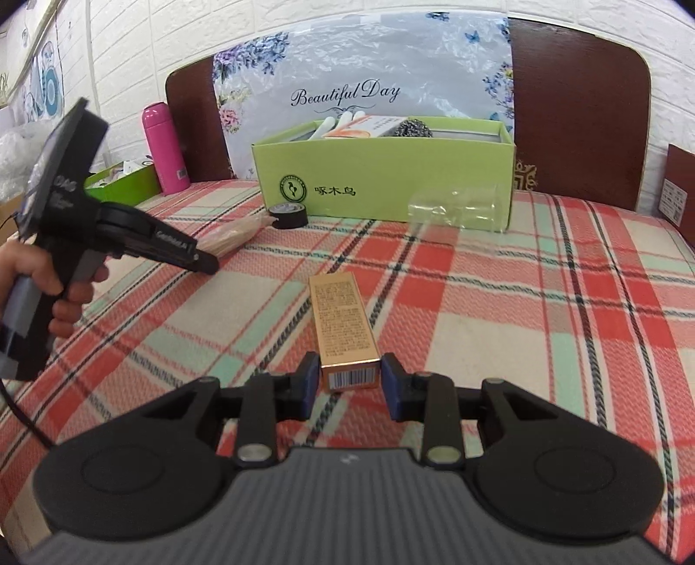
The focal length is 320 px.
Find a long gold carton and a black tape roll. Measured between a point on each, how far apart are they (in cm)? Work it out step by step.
Long gold carton: pixel (343, 322), depth ≈ 15.3 cm
Black tape roll: pixel (289, 216), depth ≈ 33.4 cm
Gap across the image ≈ 10.7 cm
Depth gap = 33.4 − 15.3 = 18.1 cm
Straight-line distance = √(gap across the image² + depth gap²) = √(10.7² + 18.1²) = 21.0 cm
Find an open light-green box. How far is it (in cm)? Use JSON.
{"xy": [382, 174], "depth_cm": 29.8}
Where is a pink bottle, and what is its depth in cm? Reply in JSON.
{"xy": [165, 148], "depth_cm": 52.9}
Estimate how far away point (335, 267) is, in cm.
27.2
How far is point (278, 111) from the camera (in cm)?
46.3
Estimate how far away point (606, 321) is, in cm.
18.3
